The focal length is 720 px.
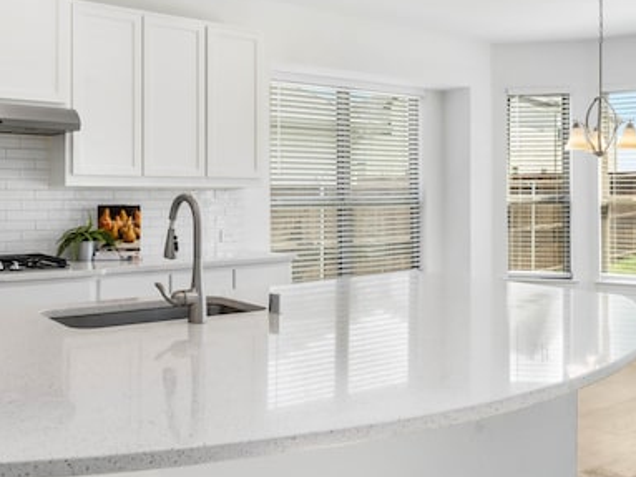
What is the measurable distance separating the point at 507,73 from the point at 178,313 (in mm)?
5264

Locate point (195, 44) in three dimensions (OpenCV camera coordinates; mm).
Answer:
(-759, -1198, 4391)

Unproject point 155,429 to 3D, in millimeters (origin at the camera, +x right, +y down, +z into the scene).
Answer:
(-261, 306, 1148)

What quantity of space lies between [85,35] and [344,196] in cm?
279

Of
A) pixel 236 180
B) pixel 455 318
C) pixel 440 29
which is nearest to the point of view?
pixel 455 318

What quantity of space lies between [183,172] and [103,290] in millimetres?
944

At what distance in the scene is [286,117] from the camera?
223 inches

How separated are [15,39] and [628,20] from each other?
15.6 ft

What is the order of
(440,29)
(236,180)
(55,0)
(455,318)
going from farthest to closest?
(440,29), (236,180), (55,0), (455,318)

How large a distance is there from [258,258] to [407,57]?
2535mm

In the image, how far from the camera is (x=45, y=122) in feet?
11.9

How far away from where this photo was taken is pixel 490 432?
2515mm

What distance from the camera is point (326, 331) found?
6.63ft

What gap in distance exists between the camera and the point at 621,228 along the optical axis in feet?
22.4

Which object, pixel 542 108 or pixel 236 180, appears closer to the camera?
pixel 236 180

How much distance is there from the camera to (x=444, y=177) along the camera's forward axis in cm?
686

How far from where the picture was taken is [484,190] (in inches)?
269

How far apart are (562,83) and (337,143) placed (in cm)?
230

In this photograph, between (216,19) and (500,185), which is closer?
(216,19)

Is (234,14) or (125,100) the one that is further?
(234,14)

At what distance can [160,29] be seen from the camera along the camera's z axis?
422 cm

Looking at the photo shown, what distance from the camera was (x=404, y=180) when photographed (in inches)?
262

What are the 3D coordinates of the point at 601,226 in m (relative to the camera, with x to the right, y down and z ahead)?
(2.60, -0.11, 6.86)
